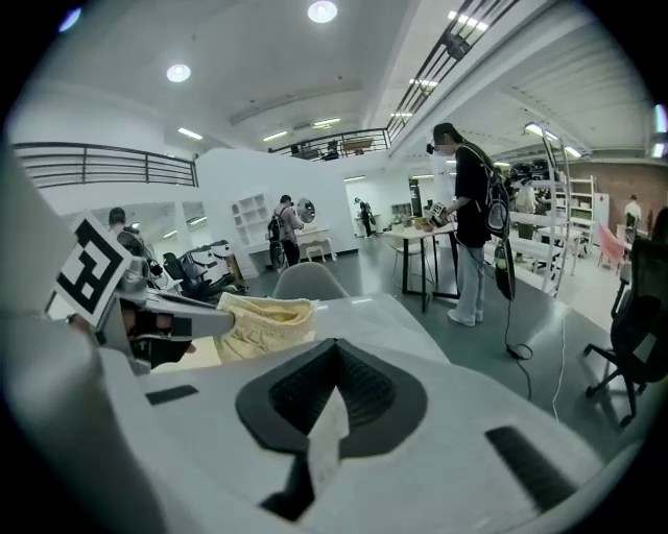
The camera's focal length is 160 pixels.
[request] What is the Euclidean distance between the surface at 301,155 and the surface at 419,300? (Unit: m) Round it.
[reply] 5.5 meters.
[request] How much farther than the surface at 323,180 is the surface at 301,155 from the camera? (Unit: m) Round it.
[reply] 1.2 meters.
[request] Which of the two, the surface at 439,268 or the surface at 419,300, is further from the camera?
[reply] The surface at 439,268.
